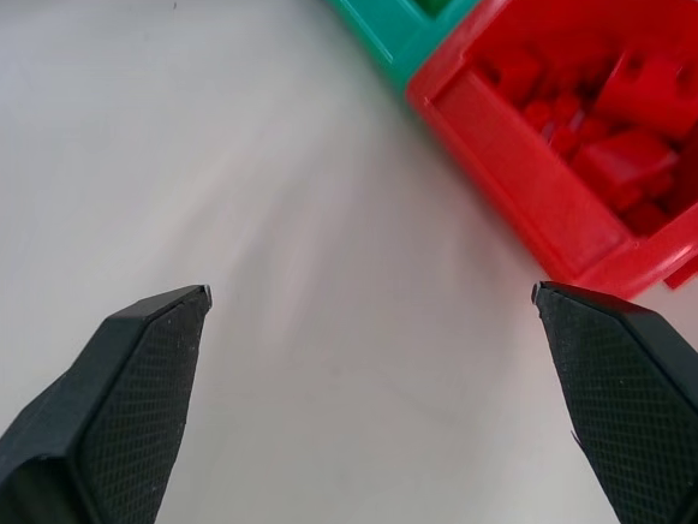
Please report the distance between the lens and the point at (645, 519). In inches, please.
It's roughly 3 in from the lens.
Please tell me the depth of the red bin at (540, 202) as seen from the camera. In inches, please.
7 in.
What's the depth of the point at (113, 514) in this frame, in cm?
About 6 cm from the camera.
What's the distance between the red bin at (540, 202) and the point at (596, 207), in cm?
Around 2 cm.
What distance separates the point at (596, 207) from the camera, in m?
That's 0.16 m.
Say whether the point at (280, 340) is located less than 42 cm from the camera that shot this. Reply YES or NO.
YES
